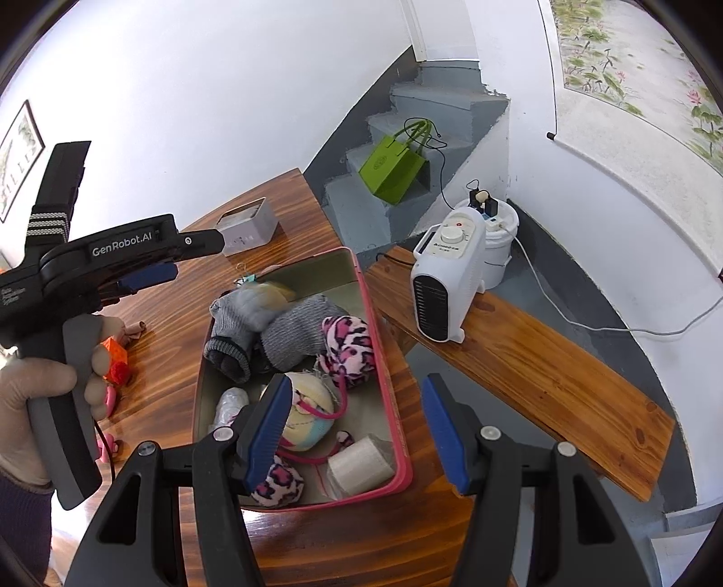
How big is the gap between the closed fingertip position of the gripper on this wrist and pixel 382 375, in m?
0.065

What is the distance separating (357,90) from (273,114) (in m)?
0.568

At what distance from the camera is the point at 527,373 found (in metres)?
0.492

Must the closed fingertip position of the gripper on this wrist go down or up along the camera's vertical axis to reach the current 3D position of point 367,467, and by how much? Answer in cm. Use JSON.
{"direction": "down", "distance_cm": 7.3}

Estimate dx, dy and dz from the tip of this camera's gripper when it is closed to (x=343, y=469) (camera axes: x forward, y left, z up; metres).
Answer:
(0.041, 0.010, -0.077)

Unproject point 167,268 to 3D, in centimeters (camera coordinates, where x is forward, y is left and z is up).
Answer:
(21.2, 17.4, 3.6)

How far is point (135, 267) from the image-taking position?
0.118 metres

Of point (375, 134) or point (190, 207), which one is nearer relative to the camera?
point (375, 134)

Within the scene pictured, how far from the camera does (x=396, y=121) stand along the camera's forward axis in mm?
1383

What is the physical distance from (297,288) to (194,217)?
193.8 cm

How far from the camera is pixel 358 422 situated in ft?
0.752

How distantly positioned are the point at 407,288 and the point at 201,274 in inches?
19.77

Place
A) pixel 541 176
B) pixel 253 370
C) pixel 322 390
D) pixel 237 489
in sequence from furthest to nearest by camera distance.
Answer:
pixel 541 176 > pixel 253 370 > pixel 322 390 > pixel 237 489

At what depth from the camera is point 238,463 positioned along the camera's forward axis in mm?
69

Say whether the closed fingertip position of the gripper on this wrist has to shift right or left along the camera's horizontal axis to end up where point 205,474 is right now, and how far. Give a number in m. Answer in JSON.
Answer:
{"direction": "left", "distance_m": 0.043}

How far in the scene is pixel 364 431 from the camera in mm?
222

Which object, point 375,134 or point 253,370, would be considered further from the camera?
point 375,134

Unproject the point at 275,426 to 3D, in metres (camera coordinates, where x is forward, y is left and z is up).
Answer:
(0.096, 0.031, -0.045)

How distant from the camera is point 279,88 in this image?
1283 millimetres

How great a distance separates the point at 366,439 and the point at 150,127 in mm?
2120

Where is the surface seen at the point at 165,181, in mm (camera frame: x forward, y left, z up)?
(1475, 1358, 902)

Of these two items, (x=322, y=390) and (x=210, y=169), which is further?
(x=210, y=169)

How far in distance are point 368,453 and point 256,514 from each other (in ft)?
0.446

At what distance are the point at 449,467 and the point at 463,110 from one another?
124.4cm

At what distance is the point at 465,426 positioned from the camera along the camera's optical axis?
0.267 feet

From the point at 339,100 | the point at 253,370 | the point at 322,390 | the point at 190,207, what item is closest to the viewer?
the point at 322,390

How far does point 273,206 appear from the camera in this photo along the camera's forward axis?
0.574 meters
